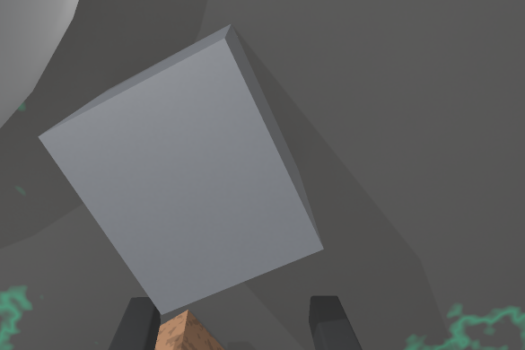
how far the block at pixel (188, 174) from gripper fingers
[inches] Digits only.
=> 2.2
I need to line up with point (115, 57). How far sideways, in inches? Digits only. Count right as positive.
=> -1.2
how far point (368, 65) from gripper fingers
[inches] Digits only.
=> 3.0
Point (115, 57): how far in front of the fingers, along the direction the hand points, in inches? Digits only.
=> 0.9
